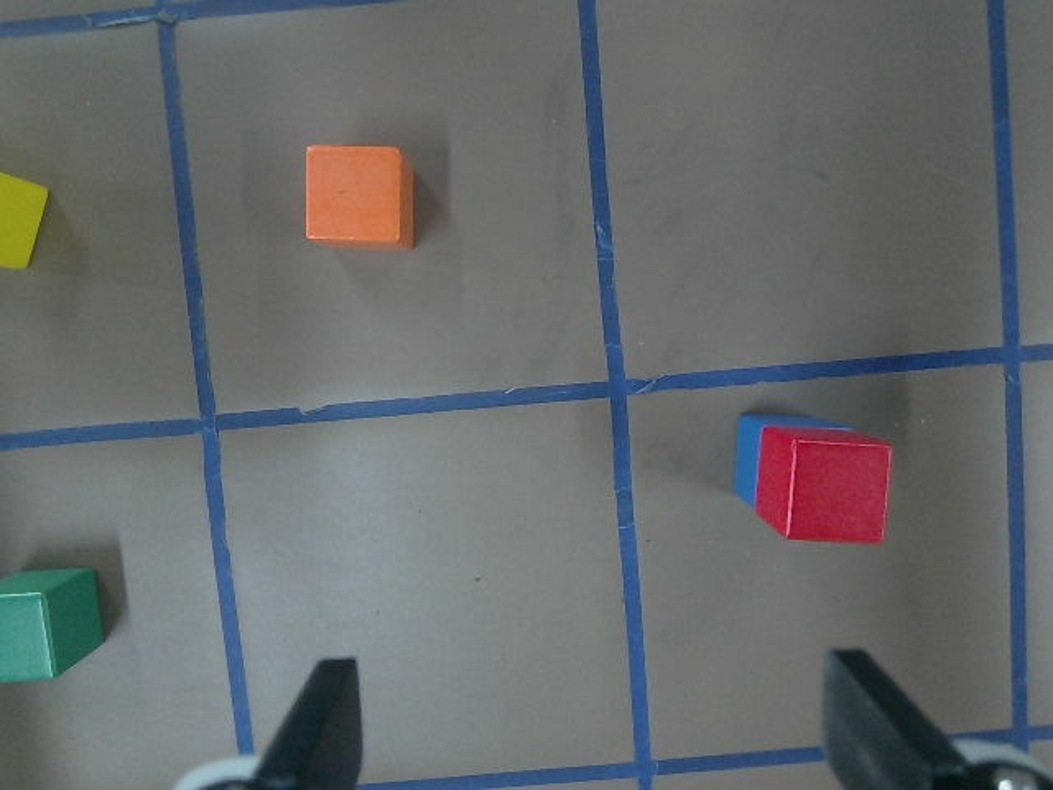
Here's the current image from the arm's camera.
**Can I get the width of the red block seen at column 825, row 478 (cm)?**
~6.2 centimeters

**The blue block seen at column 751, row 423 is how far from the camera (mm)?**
~437 millimeters

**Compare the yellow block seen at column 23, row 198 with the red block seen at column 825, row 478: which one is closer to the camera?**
the red block

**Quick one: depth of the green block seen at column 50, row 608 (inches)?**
~16.6 inches

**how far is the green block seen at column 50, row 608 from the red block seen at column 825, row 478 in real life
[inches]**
~16.4 inches

